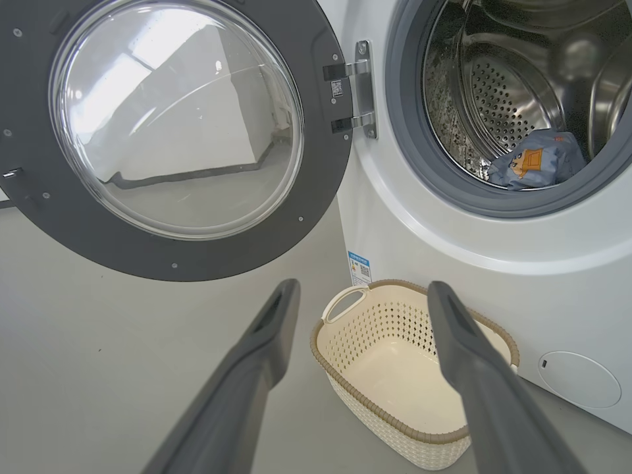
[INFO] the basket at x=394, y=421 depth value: 34 centimetres
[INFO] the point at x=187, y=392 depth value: 63 centimetres
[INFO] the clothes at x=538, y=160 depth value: 41 centimetres
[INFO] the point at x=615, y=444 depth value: 38 centimetres
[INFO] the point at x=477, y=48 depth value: 57 centimetres
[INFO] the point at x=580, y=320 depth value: 35 centimetres
